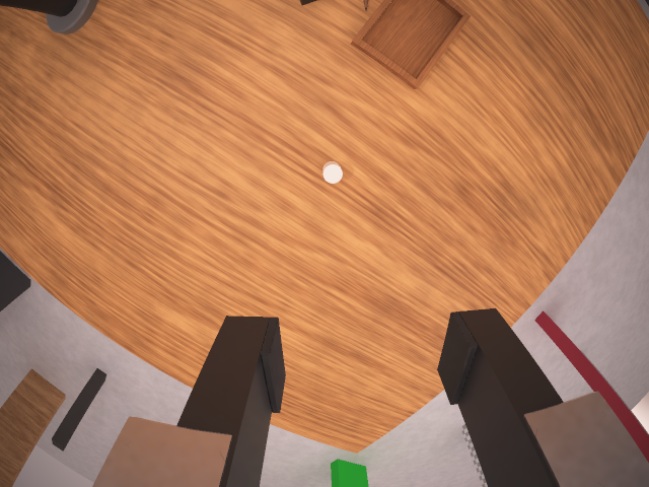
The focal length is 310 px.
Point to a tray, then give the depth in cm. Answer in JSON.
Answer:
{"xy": [411, 36], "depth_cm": 28.7}

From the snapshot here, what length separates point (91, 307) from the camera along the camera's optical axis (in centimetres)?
41.9

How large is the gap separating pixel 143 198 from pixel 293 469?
6.902ft

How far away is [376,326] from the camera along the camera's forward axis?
436mm

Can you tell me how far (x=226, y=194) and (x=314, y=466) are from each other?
205.4 cm

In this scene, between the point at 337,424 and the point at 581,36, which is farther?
the point at 337,424

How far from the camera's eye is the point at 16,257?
0.380 m

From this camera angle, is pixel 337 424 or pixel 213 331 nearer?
pixel 213 331

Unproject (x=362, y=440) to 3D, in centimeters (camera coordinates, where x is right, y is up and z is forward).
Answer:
(7.8, -40.5, 55.5)

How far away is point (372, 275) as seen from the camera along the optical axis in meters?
0.403

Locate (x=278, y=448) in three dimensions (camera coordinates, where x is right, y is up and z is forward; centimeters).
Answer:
(-28.2, -125.5, 162.5)

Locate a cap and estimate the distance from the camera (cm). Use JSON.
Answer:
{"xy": [332, 172], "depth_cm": 32.5}

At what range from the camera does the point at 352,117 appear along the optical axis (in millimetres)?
327

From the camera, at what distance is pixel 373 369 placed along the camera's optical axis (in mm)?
470

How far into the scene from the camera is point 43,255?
0.380 metres

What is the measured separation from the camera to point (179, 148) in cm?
33.3

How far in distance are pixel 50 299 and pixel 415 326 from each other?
69.37 inches

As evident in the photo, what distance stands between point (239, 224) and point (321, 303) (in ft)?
0.496
